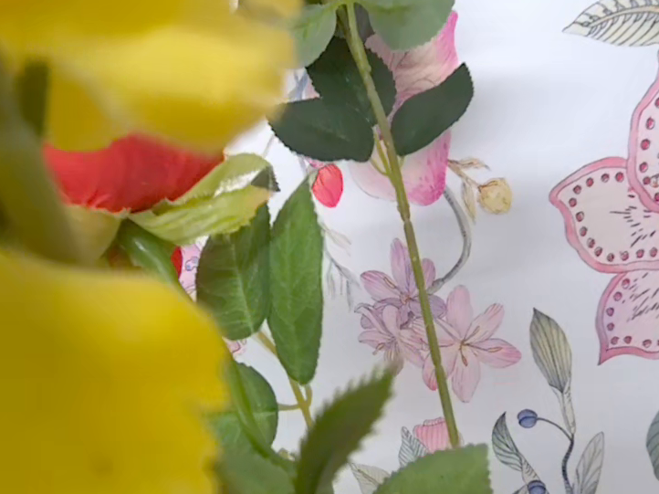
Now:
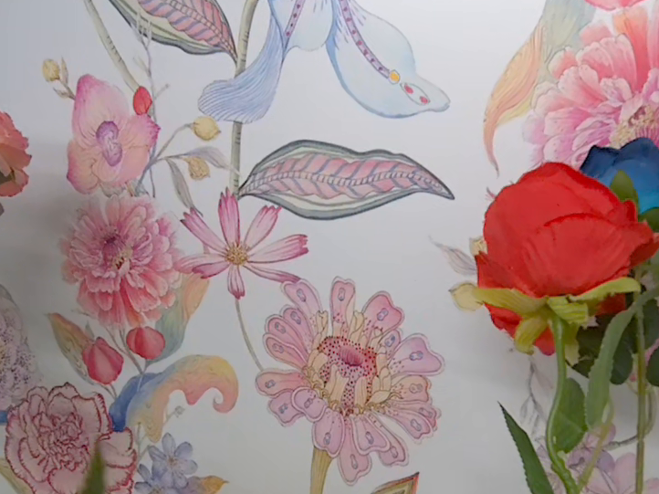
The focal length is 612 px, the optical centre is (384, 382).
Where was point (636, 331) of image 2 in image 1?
[365, 102]
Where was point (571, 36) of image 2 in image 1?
out of view
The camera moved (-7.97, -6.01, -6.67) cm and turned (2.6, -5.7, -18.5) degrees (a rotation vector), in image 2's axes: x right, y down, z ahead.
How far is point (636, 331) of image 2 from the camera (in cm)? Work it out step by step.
Same point in image 1: (365, 102)
Lens distortion: small, but non-square pixels can throw off triangulation
Estimated depth ≈ 30.7 cm
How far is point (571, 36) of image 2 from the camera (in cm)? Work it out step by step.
Same point in image 1: out of view, so can't triangulate
Estimated depth ≈ 37.8 cm
